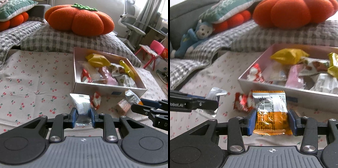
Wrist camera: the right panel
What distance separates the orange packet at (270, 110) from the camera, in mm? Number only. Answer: 137
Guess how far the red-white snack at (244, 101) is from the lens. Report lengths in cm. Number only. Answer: 25.8
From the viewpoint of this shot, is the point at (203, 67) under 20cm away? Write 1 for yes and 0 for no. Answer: 0
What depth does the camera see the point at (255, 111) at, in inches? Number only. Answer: 4.9
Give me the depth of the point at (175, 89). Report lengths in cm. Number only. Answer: 42.7
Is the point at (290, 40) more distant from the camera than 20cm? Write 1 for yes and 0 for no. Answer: 1
